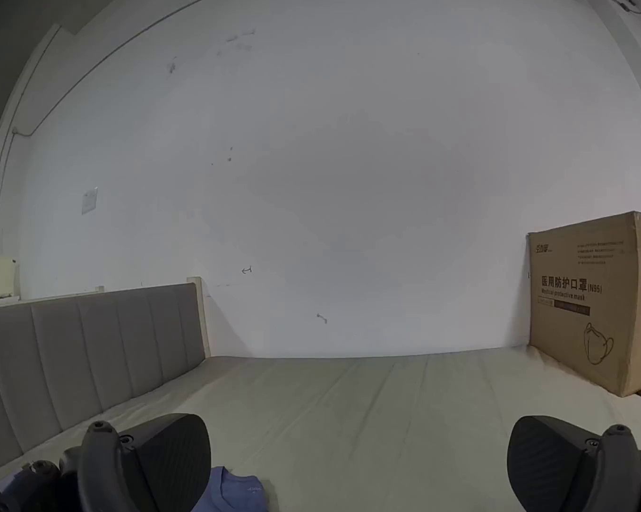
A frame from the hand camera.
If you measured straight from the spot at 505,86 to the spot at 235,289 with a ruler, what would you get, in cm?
165.5 centimeters.
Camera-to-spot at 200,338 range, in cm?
115.5 centimeters.
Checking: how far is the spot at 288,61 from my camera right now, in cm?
120.9 centimeters.
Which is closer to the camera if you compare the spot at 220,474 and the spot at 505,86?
The spot at 220,474.
